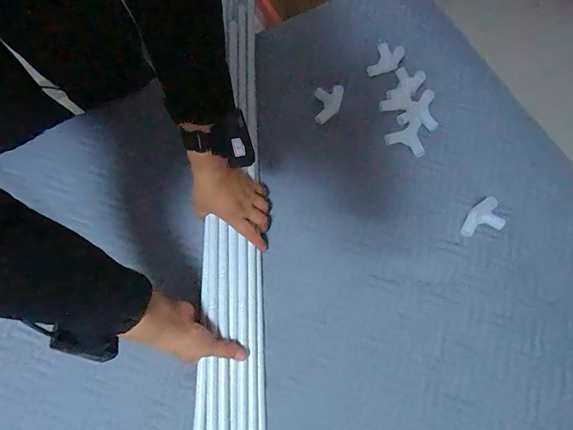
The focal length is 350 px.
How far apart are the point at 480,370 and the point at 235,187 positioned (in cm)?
45.2

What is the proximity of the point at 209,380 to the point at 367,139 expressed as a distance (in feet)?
1.572

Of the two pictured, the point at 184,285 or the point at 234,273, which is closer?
the point at 234,273

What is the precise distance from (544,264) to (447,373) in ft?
0.791

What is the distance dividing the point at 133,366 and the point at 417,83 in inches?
26.16

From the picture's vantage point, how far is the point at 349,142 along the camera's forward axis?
25.33 inches

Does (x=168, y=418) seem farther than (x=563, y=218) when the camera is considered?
No

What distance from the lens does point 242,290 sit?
1.730 feet

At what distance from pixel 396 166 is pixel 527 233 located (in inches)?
9.40

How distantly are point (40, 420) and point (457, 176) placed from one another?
77.2cm

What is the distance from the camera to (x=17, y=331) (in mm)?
546

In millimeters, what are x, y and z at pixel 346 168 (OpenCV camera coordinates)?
(109, -84, 628)

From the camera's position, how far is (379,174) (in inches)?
24.56

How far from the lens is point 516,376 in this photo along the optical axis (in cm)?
51.4

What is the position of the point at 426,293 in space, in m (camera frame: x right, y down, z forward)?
(0.222, 0.124, 0.551)

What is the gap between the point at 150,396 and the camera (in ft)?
1.674

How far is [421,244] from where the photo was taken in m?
0.583

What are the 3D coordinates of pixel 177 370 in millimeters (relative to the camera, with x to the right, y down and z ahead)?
(-162, 231, 517)

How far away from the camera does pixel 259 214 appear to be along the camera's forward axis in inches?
21.64

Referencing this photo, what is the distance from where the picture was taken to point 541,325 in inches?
20.97

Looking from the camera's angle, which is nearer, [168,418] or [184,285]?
[168,418]
